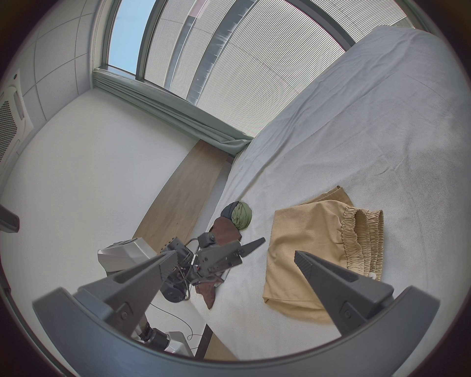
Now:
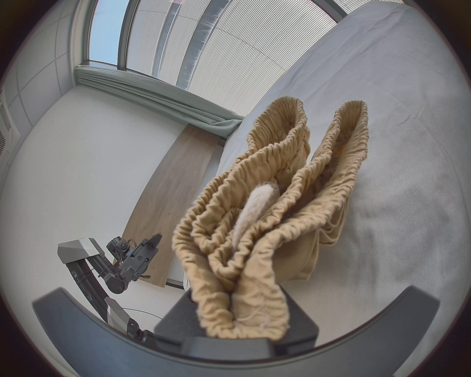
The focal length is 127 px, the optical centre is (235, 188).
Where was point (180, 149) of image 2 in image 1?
[191, 163]
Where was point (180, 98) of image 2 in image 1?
[194, 115]
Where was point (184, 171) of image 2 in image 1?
[193, 185]
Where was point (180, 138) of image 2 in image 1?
[191, 152]
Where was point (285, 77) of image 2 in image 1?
[292, 106]
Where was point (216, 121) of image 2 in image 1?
[226, 140]
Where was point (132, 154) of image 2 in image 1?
[145, 164]
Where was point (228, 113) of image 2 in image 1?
[237, 132]
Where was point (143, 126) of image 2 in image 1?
[157, 138]
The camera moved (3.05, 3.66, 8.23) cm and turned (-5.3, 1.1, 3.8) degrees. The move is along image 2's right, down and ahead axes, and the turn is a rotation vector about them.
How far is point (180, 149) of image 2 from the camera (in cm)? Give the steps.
Same point in image 1: (191, 163)
Lens distortion: small
Without the rotation = (191, 163) rotated by (5.3, -1.1, -3.8) degrees = (185, 153)
Shift in x = 185 − 180 = 5 px, too small to triangulate
Estimated depth ≈ 110.4 cm
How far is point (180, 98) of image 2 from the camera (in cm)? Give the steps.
Same point in image 1: (194, 115)
Lens distortion: too large to triangulate
Estimated depth ≈ 100.1 cm
